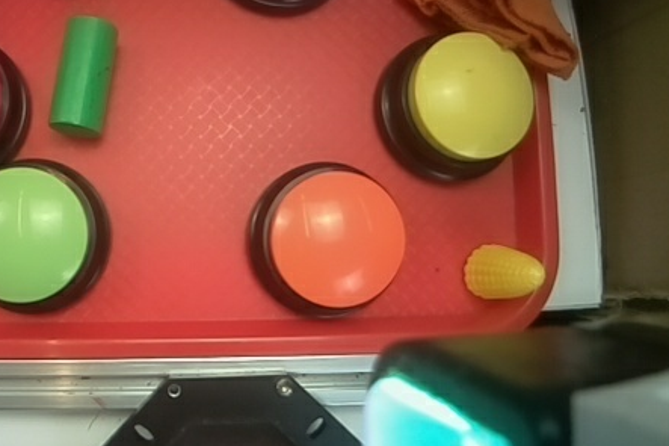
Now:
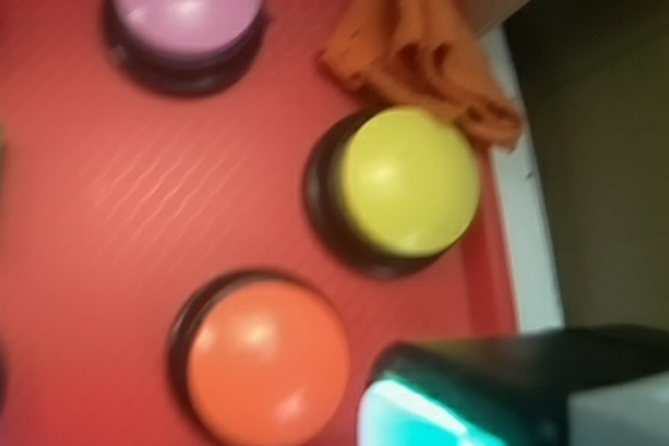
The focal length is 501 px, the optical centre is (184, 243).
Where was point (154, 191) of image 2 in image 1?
[244, 94]
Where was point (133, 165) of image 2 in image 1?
[228, 71]
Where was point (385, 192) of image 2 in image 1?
[449, 107]
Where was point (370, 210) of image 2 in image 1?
[434, 121]
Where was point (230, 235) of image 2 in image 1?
[307, 137]
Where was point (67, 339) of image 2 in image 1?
[163, 214]
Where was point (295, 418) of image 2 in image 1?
[354, 287]
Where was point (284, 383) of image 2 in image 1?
[348, 255]
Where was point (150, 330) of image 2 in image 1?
[233, 212]
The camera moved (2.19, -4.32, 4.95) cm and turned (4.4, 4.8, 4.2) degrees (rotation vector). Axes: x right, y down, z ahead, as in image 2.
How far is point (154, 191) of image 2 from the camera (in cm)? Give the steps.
Same point in image 1: (244, 94)
Lens distortion: small
Corrected for the turn = (244, 94) rotated by (-4.4, -4.8, -4.2) degrees = (192, 133)
Parallax in y = 133 − 191 = -58 px
Pixels from centre = 133 − 243 = -110 px
Depth = (focal length × move down − pixels from centre × move ahead) / parallax = (501 × (-4.32) − (-110) × 4.95) / (-58) = (-2164.32 − (-544.5)) / (-58) = -1619.82 / (-58) = 27.9 cm
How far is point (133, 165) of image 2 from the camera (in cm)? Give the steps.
Same point in image 1: (228, 71)
Lens distortion: small
Corrected for the turn = (228, 71) rotated by (-4.4, -4.8, -4.2) degrees = (174, 112)
Parallax in y = 112 − 165 = -53 px
Pixels from centre = 112 − 243 = -131 px
Depth = (focal length × move down − pixels from centre × move ahead) / parallax = (501 × (-4.32) − (-131) × 4.95) / (-53) = (-2164.32 − (-648.45)) / (-53) = -1515.87 / (-53) = 28.6 cm
